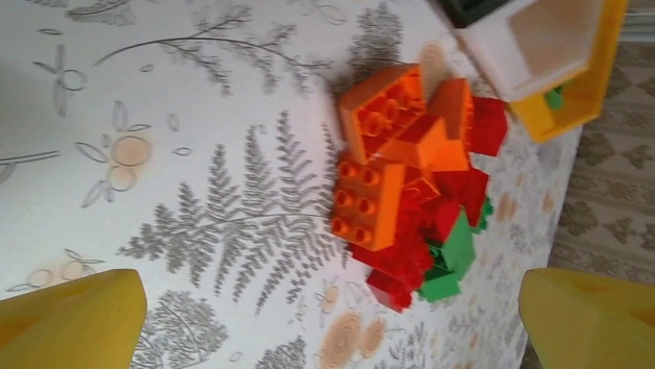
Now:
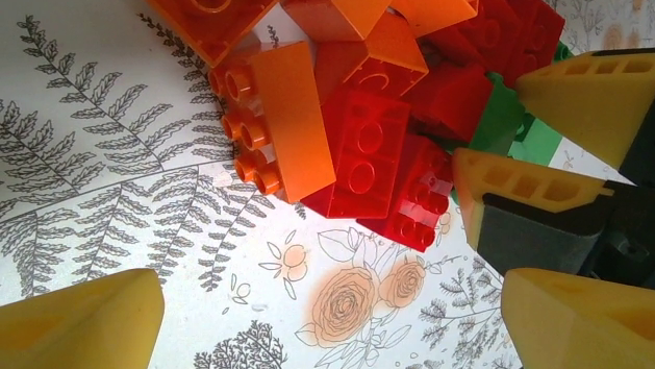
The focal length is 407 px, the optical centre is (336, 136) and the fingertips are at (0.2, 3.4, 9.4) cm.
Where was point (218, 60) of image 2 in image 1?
[367, 162]
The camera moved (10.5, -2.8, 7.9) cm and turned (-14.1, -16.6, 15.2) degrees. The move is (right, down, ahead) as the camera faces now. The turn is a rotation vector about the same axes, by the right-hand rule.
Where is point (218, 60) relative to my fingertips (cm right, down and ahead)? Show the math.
Same point in image 1: (367, 162)
Lens distortion: small
With the camera's turn undone = (367, 162) rotated by (14.1, 16.6, -15.2) degrees = (485, 33)
Disparity in x = 485 - 218 = 267 px
Pixels from centre = 485 - 336 = 149 px
Depth = (focal length * move right - pixels from centre * move ahead) / disparity = (407 * 10.5 - 149 * 7.9) / 267 = (4273.5 - 1177.1) / 267 = 3096.4 / 267 = 11.6 cm
Right of the camera = (x - centre x) * depth / focal length = (218 - 336) * 11.6 / 407 = -3.4 cm
Down from the camera = (y - centre y) * depth / focal length = (60 - 136) * 11.6 / 407 = -2.2 cm
Offset = (right, down, depth) - fingertips = (-3.4, -2.2, 11.6) - (0.2, 3.4, 9.4) = (-3.6, -5.6, 2.2) cm
Would closing now pinch that exact spot? no
